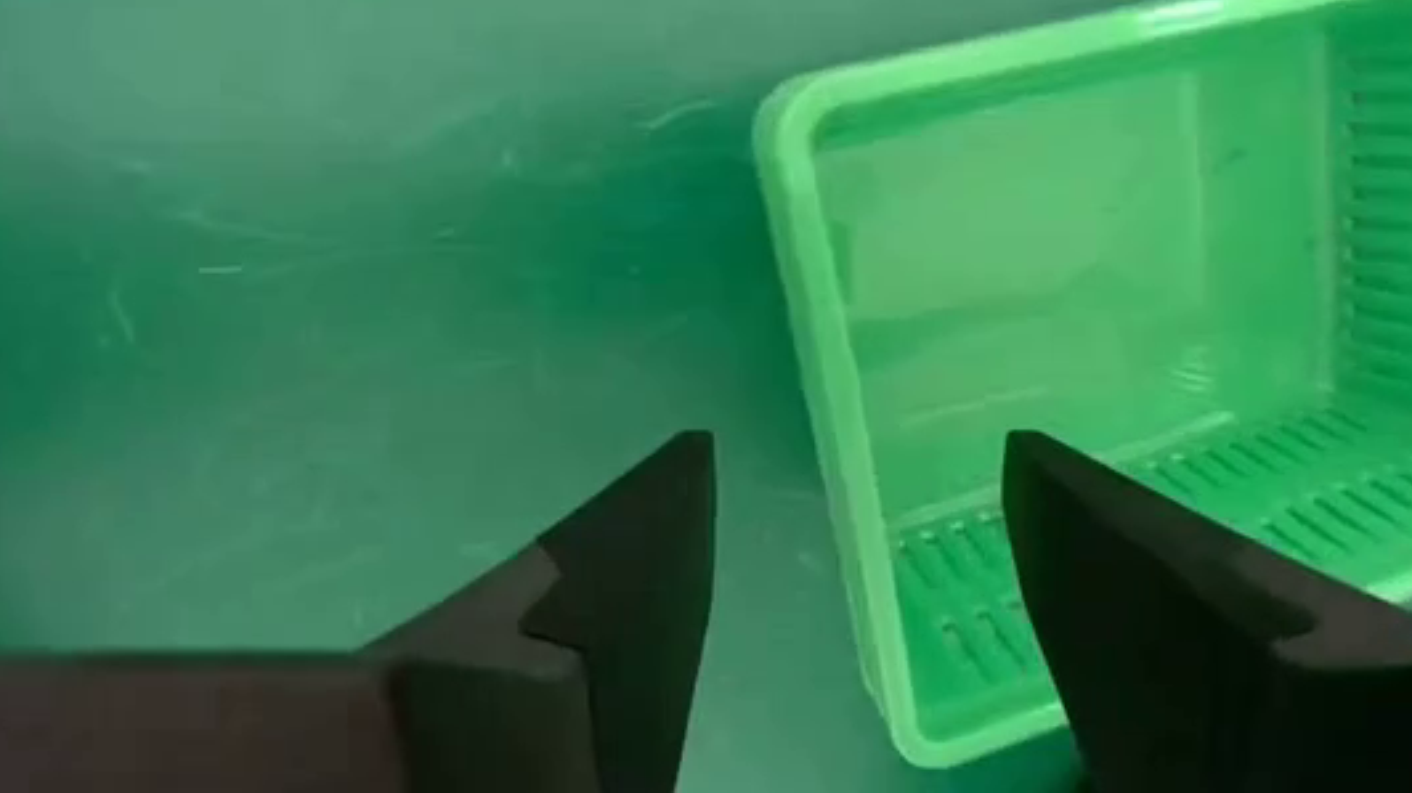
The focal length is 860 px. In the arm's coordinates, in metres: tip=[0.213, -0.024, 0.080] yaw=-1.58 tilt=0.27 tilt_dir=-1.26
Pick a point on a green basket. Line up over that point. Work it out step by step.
Green basket: pixel (1200, 232)
Spot straight below the gripper: (816, 420)
Gap right in the image ≈ 0.111 m
Gap up in the image ≈ 0.015 m
Image right, in the arm's axes = (cos(yaw), sin(yaw)) = (cos(-1.58), sin(-1.58)) = (-0.009, -1.000)
Image up, in the arm's axes = (-sin(yaw), cos(yaw)) = (1.000, -0.009)
Move = gap right * image right + gap up * image up = 0.111 * (-0.009, -1.000) + 0.015 * (1.000, -0.009) = (0.014, -0.111) m
New position = tip + move = (0.213, -0.024) + (0.014, -0.111) = (0.227, -0.135) m
Distance to move = sqrt(0.014^2 + (-0.111)^2) = 0.112 m
Lined up before moving (within 0.02 m)? 0.112 >= 0.02, so no
